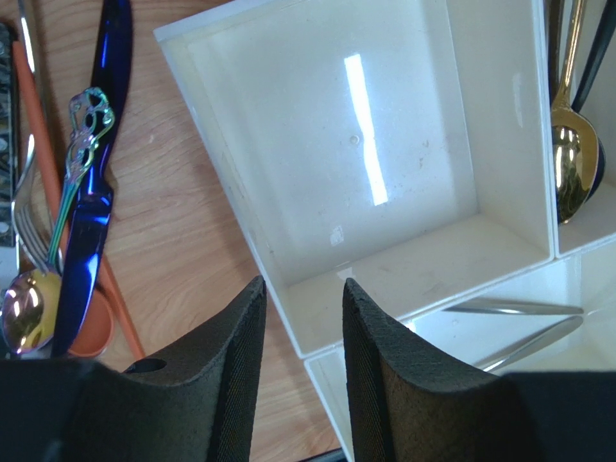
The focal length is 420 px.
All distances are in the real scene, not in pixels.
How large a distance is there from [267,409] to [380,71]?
26.1 cm

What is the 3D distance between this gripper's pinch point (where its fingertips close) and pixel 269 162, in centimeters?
11.8

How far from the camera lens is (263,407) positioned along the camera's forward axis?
1.076 ft

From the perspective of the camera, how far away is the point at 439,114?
0.256 meters

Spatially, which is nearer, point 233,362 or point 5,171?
point 233,362

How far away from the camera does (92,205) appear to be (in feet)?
0.749

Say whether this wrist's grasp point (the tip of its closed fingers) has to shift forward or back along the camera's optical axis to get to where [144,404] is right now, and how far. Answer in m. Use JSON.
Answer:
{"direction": "back", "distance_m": 0.108}

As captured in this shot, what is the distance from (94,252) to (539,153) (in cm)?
24.5

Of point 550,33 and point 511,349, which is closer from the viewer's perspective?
point 550,33

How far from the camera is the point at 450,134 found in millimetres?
261

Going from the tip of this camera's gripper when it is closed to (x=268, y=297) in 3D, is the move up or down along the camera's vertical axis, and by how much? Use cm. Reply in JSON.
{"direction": "down", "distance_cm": 2.6}

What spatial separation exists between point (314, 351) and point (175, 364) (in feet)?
0.523

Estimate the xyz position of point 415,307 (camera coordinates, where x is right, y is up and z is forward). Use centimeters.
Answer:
(5.9, -4.2, 22.8)

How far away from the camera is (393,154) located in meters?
0.260

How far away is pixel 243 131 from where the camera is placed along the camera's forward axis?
0.239m

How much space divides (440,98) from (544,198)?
0.085 metres

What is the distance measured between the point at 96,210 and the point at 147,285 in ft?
0.204

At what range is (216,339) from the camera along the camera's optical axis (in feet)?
0.289

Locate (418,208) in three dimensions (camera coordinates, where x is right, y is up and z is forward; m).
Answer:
(0.073, 0.015, 0.278)

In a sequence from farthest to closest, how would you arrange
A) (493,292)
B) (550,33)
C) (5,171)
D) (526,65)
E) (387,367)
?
1. (493,292)
2. (550,33)
3. (5,171)
4. (526,65)
5. (387,367)

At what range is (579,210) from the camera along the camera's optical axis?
0.251 m

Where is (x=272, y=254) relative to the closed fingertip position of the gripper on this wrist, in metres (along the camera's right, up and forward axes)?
(-0.022, 0.005, 0.124)

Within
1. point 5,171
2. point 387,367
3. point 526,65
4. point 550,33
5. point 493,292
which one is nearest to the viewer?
point 387,367

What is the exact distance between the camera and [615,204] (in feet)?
0.813

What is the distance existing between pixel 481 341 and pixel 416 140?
0.178 m

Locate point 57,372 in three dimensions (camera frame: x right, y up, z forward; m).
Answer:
(-0.020, -0.011, 0.032)

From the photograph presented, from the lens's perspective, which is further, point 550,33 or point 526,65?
point 550,33
